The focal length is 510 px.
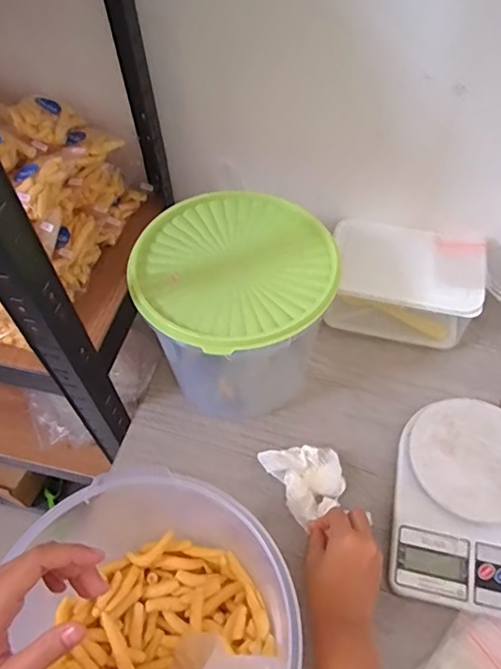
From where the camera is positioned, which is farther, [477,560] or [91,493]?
[477,560]

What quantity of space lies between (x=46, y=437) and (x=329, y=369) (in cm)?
52.0

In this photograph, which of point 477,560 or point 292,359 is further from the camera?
point 292,359

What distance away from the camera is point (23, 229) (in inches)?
15.83

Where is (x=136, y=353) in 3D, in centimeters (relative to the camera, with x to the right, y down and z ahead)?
(-19.8, 3.2, 89.2)

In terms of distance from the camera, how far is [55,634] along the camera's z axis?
28.7 centimetres

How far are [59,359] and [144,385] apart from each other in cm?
35.8

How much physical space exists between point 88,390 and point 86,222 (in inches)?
7.90

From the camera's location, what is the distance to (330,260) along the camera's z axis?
50.9 centimetres

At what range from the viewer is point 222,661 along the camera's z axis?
37.2 centimetres

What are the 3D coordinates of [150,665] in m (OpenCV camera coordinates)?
(-0.085, 0.283, 0.441)

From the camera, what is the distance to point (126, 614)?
1.497 ft

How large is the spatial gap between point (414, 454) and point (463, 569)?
0.116 m

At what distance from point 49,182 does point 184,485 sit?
14.26 inches

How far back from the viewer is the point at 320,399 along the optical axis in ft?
2.068

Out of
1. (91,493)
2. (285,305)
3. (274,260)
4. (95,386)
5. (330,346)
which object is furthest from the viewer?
(330,346)

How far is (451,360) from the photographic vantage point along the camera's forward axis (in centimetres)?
67.8

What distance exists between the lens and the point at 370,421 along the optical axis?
0.612 metres

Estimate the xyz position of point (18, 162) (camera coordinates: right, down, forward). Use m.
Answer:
(-0.259, -0.192, 0.568)

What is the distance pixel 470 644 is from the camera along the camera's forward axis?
1.540 ft

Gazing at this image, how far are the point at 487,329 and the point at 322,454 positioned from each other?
30.3 cm

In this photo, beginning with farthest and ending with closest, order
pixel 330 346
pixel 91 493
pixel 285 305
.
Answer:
1. pixel 330 346
2. pixel 285 305
3. pixel 91 493

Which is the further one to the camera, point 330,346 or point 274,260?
point 330,346
